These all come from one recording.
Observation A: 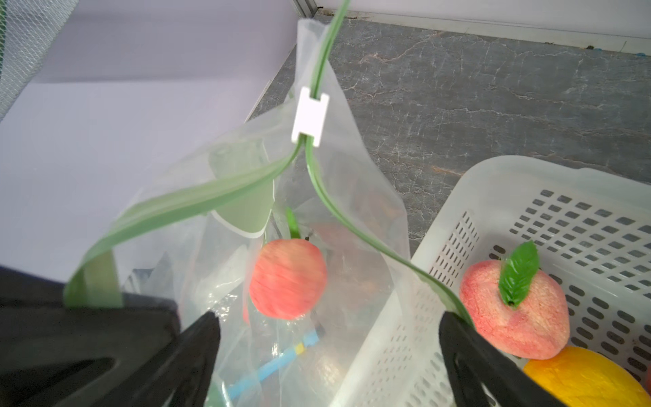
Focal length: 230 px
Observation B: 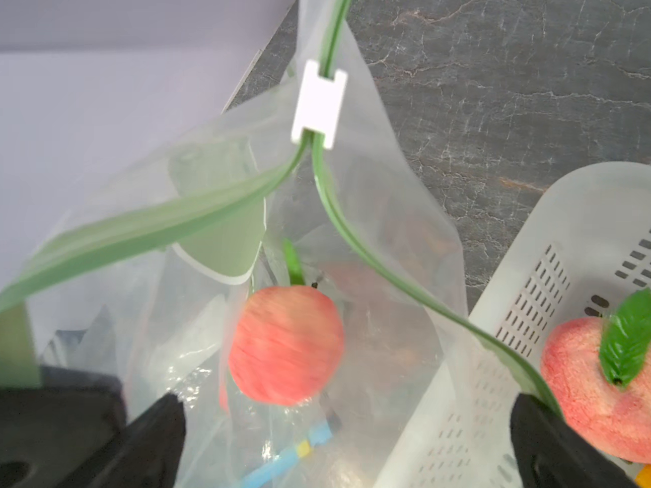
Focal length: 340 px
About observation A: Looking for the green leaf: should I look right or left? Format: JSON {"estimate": "right"}
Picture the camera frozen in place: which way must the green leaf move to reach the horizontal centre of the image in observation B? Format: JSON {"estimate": "left"}
